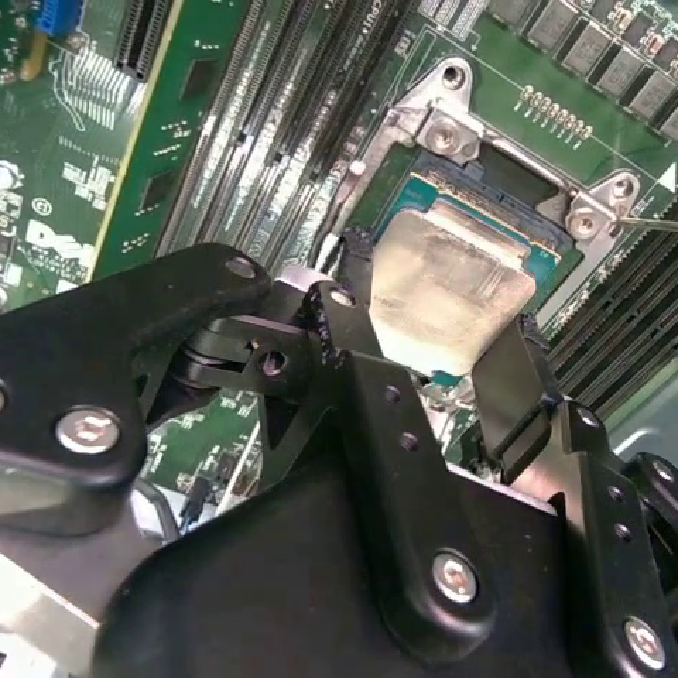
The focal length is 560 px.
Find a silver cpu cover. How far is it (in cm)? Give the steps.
Location: (451, 283)
Endpoints: (374, 258), (505, 326)
Size in pixels = √((505 - 374)² + (326 - 258)²) = 148 px
Physical size ≈ 4.0 cm
Depth = focal length × physical size / size in pixels = 560 × 4.0 / 148 = 15.1 cm
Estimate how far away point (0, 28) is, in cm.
11.1
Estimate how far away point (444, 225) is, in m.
0.14
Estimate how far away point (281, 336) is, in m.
0.10
